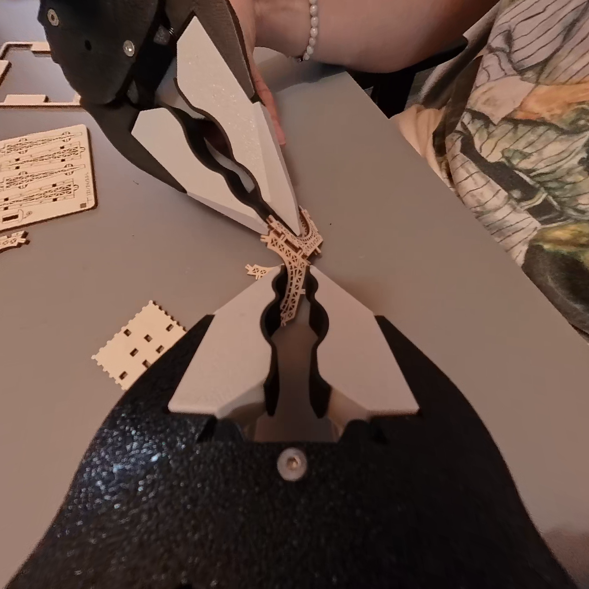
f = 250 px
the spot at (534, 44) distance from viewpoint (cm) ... 18.3
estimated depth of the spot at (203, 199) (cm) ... 14.0
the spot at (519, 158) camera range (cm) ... 19.3
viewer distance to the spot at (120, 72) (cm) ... 11.9
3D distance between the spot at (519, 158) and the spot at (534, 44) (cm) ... 7.9
